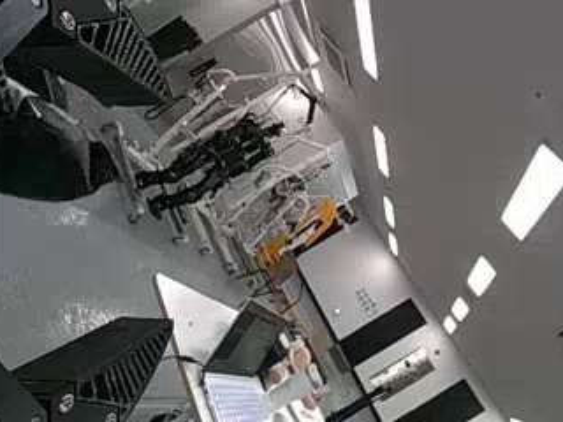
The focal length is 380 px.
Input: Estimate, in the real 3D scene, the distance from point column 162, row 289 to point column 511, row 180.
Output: 2946 millimetres
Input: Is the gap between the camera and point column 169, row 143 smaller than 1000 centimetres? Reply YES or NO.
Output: YES
